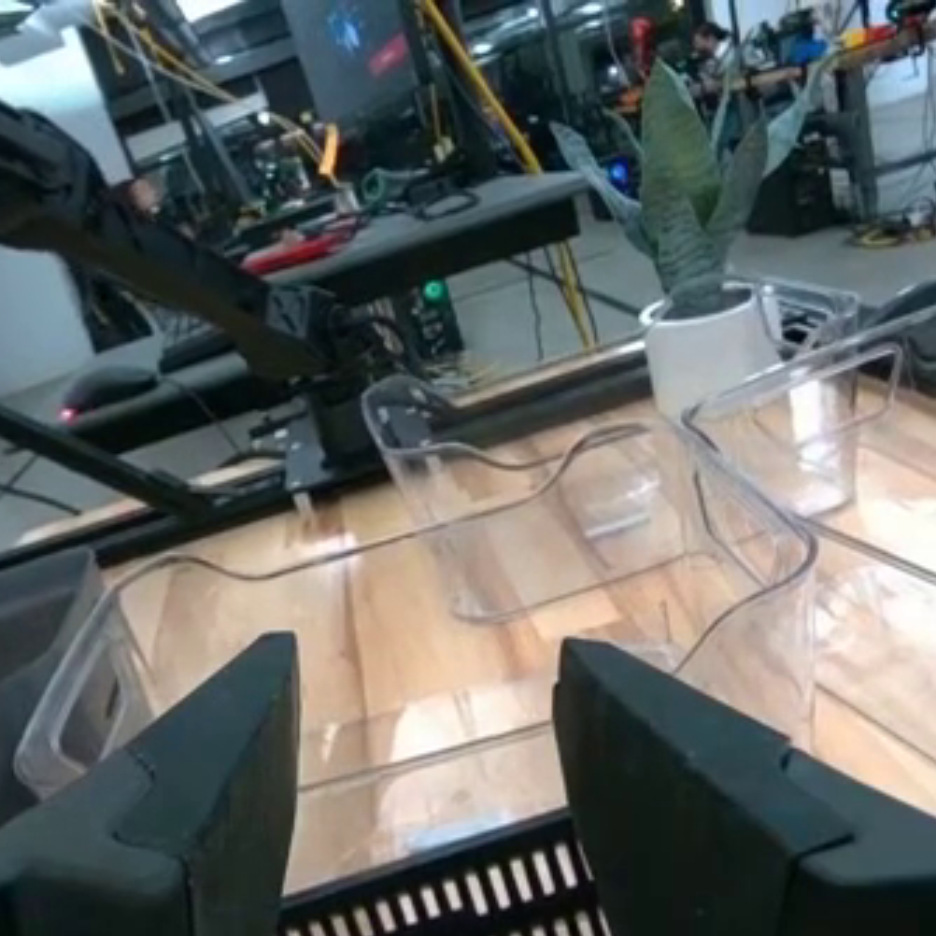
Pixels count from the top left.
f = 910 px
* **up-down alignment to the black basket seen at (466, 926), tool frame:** down by 0.15m
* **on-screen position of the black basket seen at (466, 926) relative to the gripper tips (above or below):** below
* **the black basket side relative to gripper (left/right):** right
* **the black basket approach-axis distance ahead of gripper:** 0.11m
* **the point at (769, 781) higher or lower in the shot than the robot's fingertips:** lower
